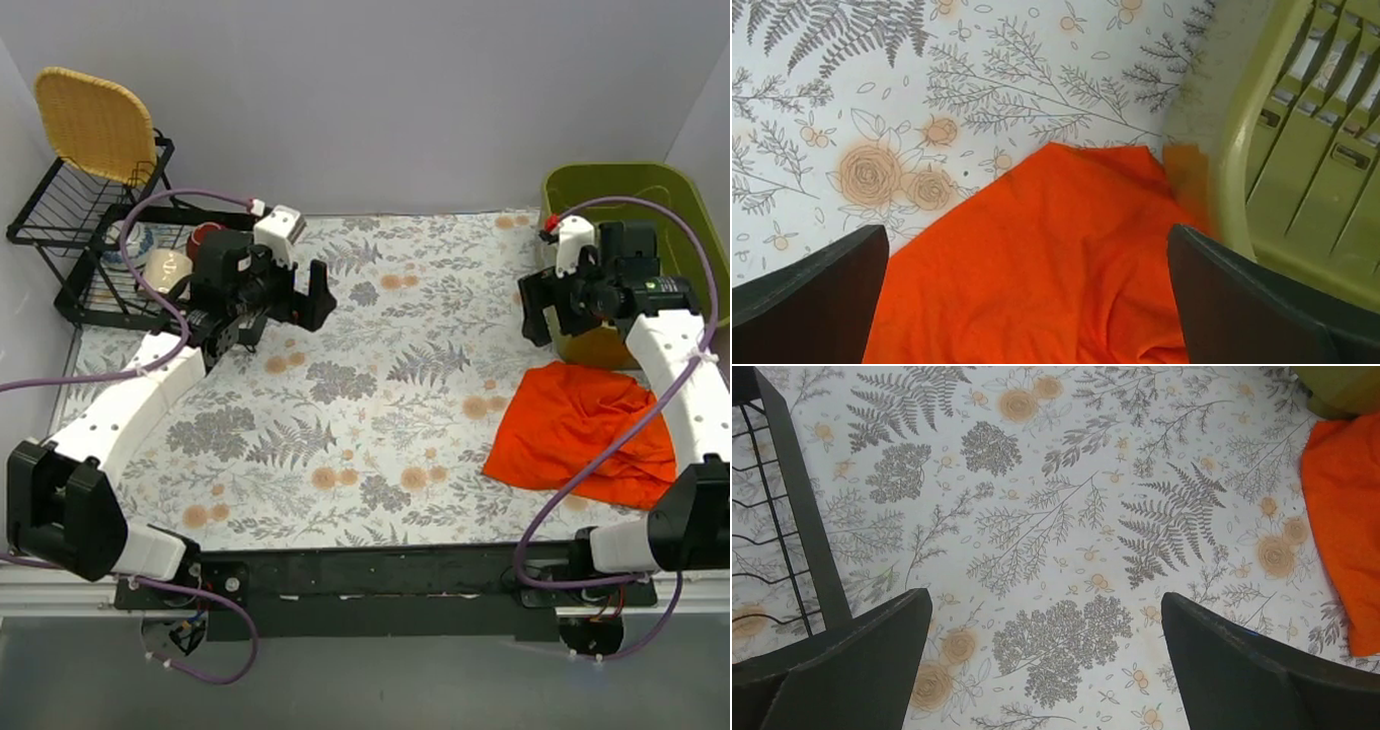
- left or right for the wrinkled fabric near <1070, 332>
- right
- What's the along-axis gap between the gripper tips and the wrinkled fabric near <1070, 332>?
- approximately 0.045 metres
